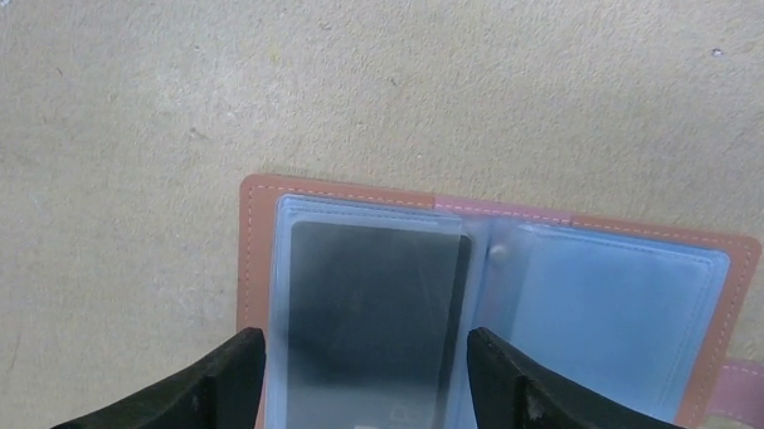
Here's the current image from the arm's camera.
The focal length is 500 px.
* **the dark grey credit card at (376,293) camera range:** 16 cm
